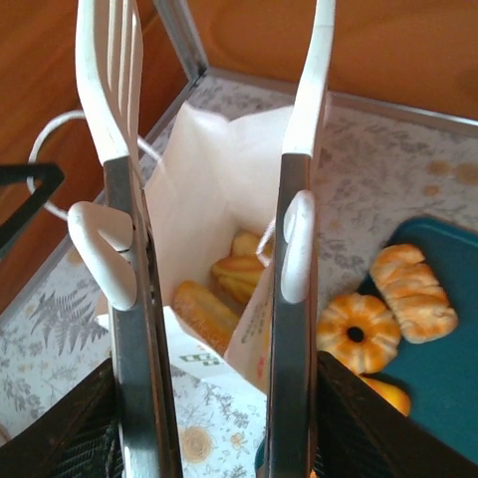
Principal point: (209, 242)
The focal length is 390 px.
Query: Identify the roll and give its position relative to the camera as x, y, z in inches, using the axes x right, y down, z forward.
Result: [8.7, 2.1, 16.4]
